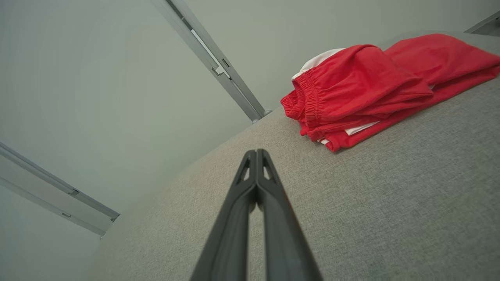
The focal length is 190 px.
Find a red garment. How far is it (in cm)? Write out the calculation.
Position in the image: (365, 87)
Edges: (373, 45), (407, 116)
Apparent size = sqrt((407 - 373)^2 + (116 - 45)^2) = 79 px
True size: about 10.1 cm
Depth = focal length * true size / apparent size = 190 * 10.1 / 79 = 24.3 cm
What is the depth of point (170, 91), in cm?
69.1
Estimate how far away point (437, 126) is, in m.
0.197
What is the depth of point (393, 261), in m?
0.144
